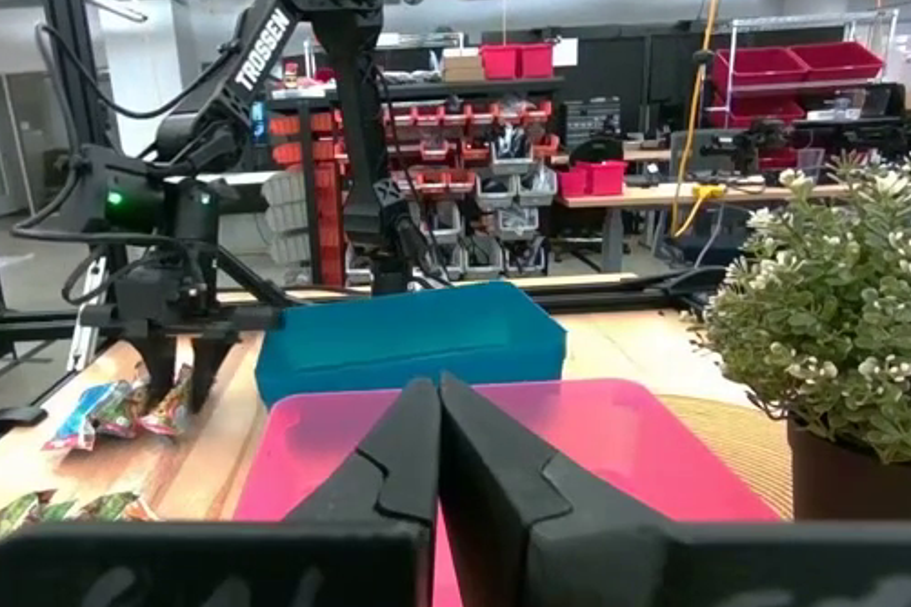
[request] How far does the arm still need to advance before the fingertips are even with the small potted plant?
[reply] 155 millimeters
[request] If I wanted my jaws lined up with the small potted plant, how far would I slide sideways?
[reply] right by 201 millimeters
